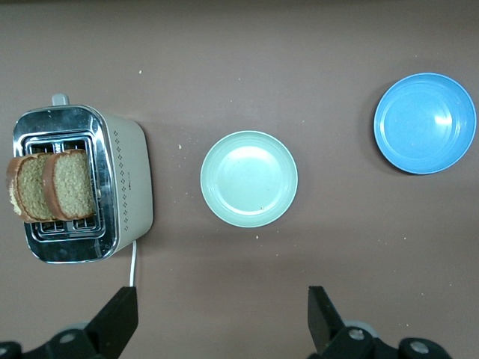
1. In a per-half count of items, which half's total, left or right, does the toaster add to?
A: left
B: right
A
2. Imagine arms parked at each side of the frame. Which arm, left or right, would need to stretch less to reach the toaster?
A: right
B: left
B
